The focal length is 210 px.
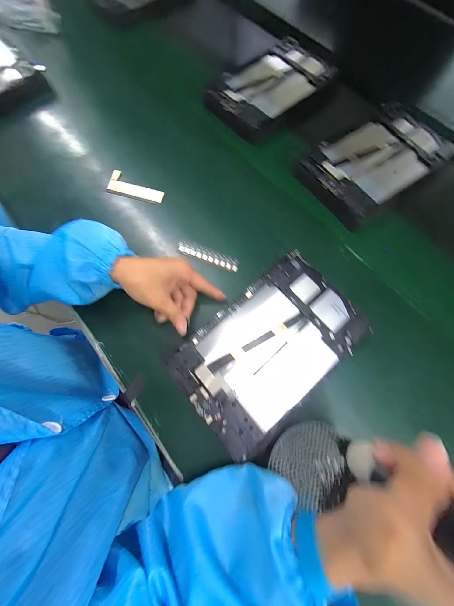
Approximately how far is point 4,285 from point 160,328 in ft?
0.648

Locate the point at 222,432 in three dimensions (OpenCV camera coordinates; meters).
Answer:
(-0.005, 0.153, 0.247)

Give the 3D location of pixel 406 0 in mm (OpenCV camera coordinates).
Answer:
(446, -749, 520)

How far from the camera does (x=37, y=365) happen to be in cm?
25.2

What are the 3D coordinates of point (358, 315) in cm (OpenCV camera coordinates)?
(17.4, 1.7, 27.7)

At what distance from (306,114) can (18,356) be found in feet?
1.992

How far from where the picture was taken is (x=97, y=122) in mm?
657

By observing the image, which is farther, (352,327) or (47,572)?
(352,327)

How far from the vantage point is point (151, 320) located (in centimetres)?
32.1

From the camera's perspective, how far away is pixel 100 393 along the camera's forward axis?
0.327m

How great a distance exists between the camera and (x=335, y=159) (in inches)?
13.95

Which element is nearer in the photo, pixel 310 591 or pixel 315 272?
pixel 310 591

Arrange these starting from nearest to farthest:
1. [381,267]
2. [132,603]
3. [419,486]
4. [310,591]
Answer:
1. [419,486]
2. [310,591]
3. [132,603]
4. [381,267]

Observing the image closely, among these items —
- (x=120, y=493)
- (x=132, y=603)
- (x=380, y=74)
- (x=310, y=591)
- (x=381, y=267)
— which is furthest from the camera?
(x=380, y=74)

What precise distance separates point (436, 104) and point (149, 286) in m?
1.085

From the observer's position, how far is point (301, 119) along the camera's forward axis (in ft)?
1.368

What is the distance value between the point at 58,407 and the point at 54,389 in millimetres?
44

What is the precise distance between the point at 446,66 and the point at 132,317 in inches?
42.85

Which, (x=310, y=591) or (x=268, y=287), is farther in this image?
(x=268, y=287)

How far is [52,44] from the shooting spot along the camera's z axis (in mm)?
497

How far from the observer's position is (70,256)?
0.226 meters

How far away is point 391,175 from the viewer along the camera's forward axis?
34.5cm

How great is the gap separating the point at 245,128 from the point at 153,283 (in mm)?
347
